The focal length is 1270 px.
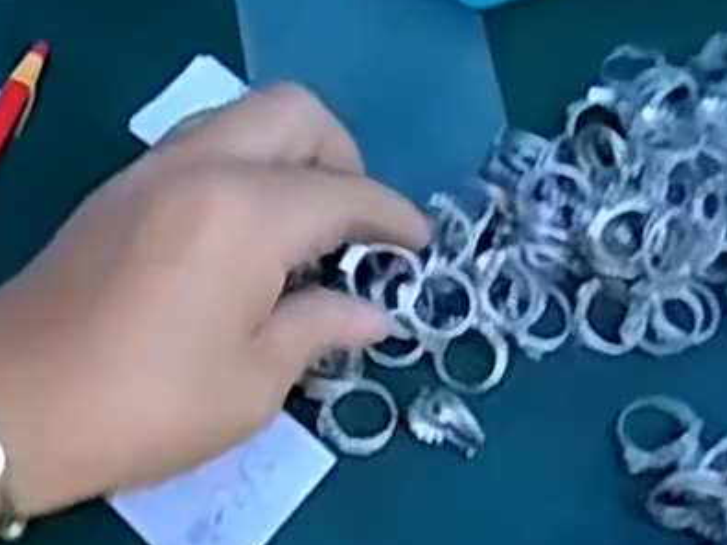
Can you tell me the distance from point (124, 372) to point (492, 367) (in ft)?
0.419

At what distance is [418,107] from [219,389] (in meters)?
0.182

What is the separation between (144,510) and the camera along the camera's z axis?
0.344 metres

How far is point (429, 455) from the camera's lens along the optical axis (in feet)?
1.182

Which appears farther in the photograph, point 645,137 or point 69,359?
point 645,137

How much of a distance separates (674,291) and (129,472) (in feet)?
0.570

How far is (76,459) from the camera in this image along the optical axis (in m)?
0.276

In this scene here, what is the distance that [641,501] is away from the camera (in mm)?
359

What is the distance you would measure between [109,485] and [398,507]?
98 millimetres

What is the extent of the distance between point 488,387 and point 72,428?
0.446 feet

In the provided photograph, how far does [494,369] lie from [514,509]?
0.129 ft

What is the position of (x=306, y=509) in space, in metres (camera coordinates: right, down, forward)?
(-0.016, 0.065, 0.351)

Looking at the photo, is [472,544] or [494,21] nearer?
[472,544]

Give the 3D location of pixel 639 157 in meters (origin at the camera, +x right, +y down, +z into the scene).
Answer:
(0.079, -0.034, 0.379)

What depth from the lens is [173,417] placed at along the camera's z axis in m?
0.282

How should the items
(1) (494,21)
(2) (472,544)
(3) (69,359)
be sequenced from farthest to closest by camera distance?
(1) (494,21), (2) (472,544), (3) (69,359)

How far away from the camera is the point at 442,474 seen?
0.358 metres

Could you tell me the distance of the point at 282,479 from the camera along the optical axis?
35.6cm

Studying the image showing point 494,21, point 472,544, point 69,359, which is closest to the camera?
point 69,359

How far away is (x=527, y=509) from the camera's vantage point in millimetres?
354

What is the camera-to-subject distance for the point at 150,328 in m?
0.277

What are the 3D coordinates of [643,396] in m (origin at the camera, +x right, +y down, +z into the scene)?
(0.078, 0.035, 0.374)

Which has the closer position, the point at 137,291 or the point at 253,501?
the point at 137,291
